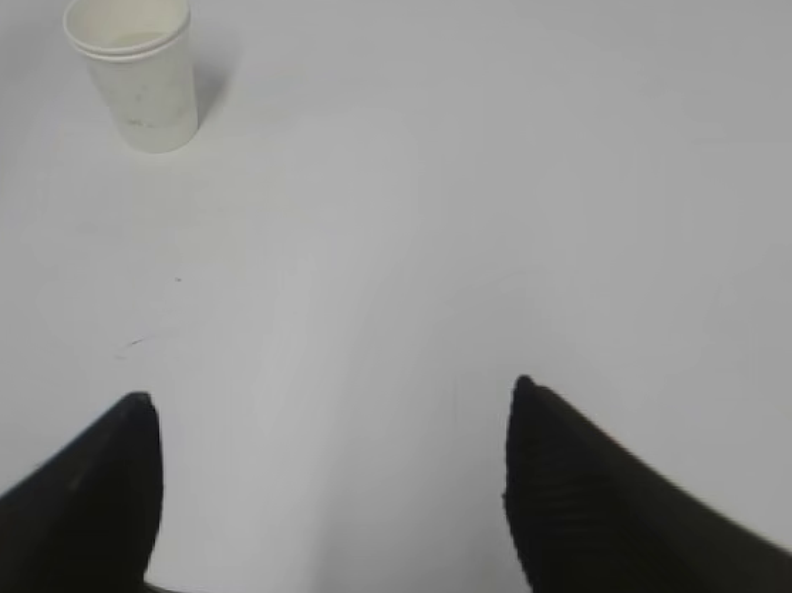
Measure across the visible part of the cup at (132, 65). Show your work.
Physical size ≈ 5.6 cm
Edge pixels: (88, 68), (191, 61)
Size in the image = √((191 − 88)² + (68 − 61)²) = 103 px
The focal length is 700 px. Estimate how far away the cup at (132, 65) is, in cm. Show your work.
Distance from the camera = focal length × physical size ÷ size in the image = 700 × 5.6 ÷ 103 = 38.1 cm
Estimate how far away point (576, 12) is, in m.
0.54
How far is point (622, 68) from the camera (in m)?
0.50
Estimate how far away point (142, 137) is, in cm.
44.0
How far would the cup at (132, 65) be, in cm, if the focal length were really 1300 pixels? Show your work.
Distance from the camera = focal length × physical size ÷ size in the image = 1300 × 5.6 ÷ 103 = 70.7 cm
